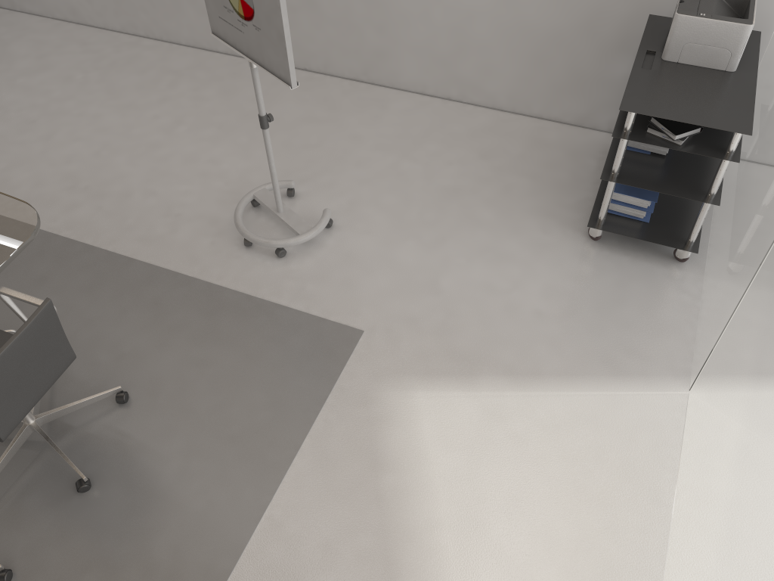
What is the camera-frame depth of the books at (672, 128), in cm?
313.5
